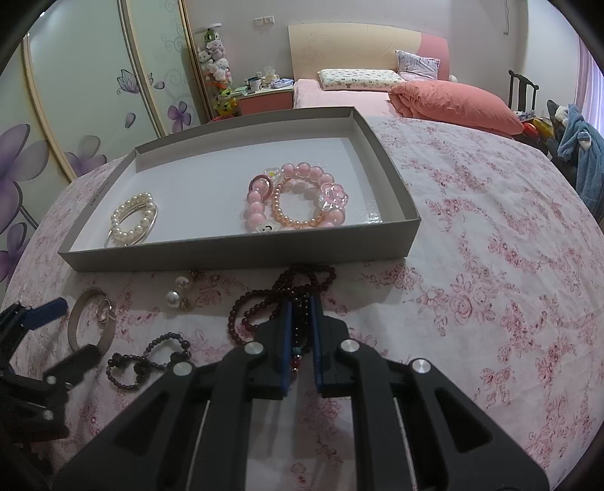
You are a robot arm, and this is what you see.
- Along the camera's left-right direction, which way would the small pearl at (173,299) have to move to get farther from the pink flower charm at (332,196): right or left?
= left
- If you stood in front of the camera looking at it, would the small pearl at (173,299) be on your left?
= no
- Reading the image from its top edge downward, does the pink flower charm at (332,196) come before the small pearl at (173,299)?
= yes
